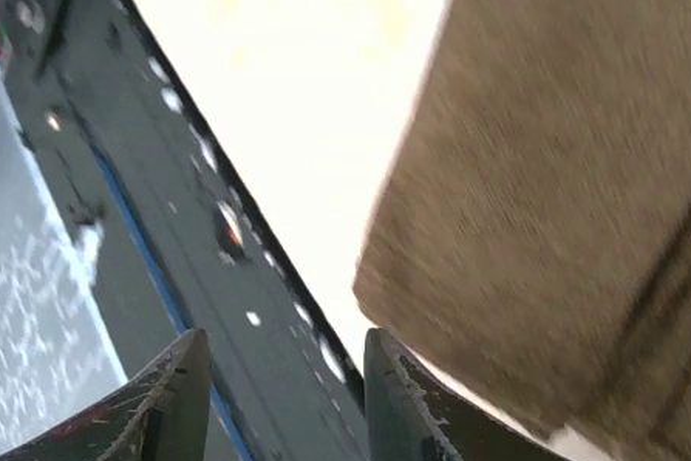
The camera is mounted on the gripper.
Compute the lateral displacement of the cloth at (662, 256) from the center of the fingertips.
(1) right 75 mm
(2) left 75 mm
(1)

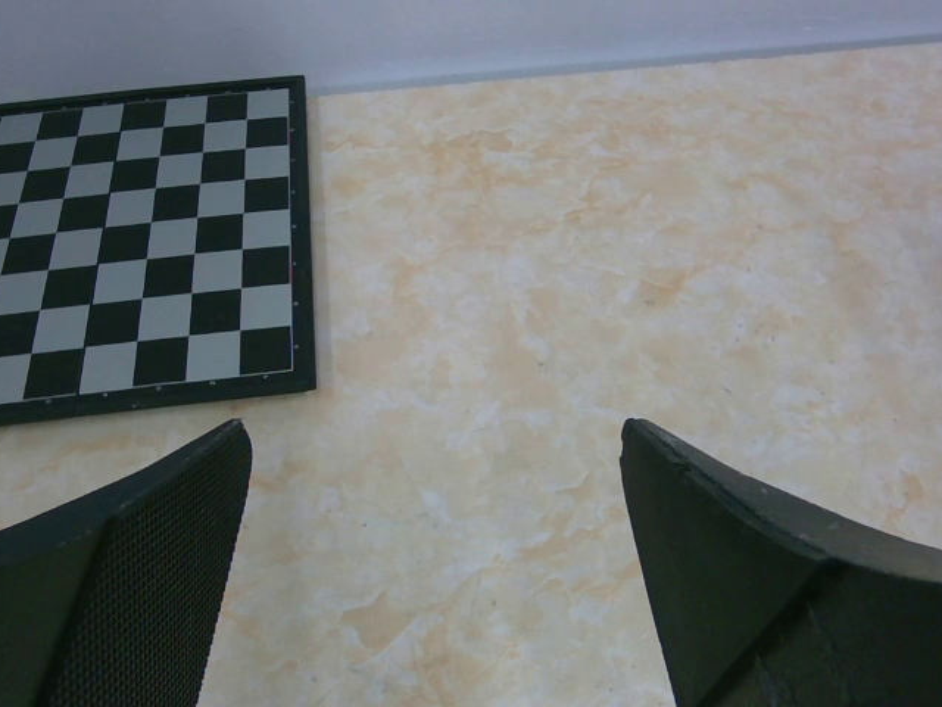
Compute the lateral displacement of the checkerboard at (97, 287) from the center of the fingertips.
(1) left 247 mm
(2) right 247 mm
(1)

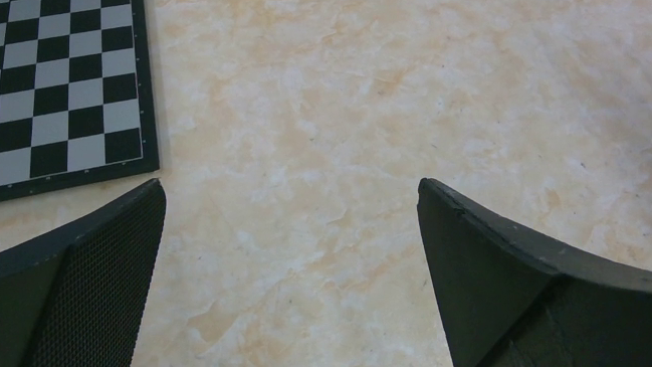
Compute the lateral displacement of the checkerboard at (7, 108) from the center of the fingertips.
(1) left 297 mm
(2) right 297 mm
(1)

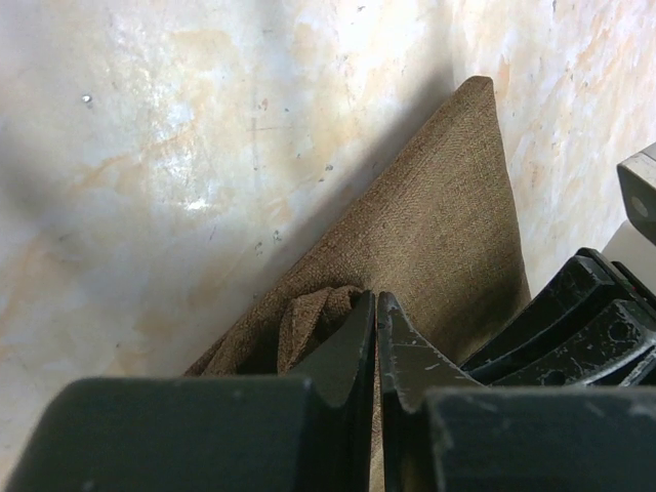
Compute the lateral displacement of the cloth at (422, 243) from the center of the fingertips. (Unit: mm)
Right 18 mm.

